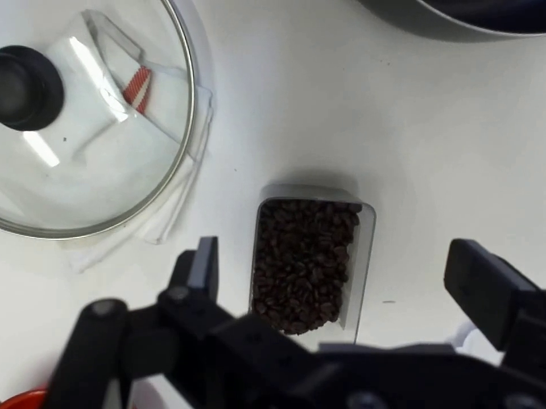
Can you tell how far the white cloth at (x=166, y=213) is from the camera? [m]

0.352m.

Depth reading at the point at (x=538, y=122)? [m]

0.368m.

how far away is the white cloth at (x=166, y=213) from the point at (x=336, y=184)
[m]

0.151m.

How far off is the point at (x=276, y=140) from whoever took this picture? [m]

0.356m.

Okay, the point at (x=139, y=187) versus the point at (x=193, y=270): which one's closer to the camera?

The point at (x=193, y=270).

